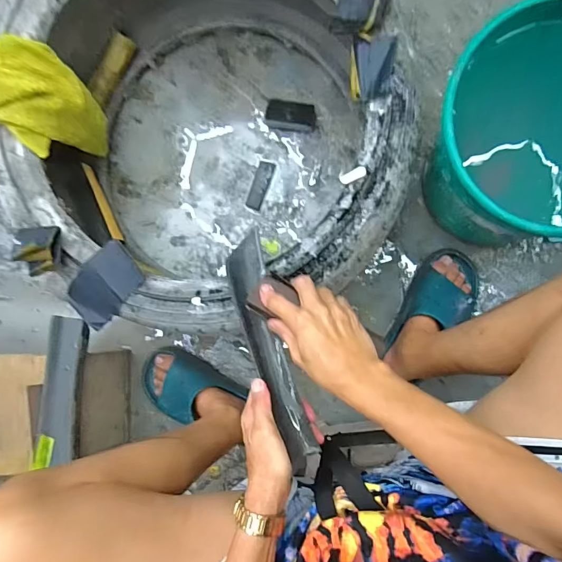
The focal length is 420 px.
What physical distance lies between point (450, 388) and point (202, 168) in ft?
1.982

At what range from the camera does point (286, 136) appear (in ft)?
2.614

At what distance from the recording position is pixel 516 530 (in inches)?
11.31

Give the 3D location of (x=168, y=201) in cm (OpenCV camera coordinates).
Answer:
(-20.2, -13.8, 82.0)

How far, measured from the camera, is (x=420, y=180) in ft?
2.472

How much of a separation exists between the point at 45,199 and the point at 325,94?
484 mm

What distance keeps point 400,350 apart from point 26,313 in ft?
2.270

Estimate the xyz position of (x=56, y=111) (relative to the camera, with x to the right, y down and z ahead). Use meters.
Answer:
(-0.293, -0.219, 0.618)

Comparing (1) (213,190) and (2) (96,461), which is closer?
(2) (96,461)

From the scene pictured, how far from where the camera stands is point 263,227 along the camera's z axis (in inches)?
31.19

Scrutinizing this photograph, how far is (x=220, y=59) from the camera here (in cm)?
81.9

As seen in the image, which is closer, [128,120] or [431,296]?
[431,296]

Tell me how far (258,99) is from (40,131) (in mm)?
361

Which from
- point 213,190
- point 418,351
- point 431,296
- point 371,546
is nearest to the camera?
point 371,546

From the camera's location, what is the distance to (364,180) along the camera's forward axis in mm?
550

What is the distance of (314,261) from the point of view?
21.56 inches

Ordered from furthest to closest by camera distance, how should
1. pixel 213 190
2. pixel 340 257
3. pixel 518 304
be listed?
pixel 213 190 > pixel 340 257 > pixel 518 304

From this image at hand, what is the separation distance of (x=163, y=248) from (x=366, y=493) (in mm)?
570

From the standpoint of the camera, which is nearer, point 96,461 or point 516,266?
point 96,461

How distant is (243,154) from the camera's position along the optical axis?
80.9cm

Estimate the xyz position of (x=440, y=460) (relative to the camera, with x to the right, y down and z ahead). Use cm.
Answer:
(13.9, 15.7, 33.9)

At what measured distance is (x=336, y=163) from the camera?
0.786 m

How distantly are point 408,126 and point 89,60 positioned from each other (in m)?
0.584
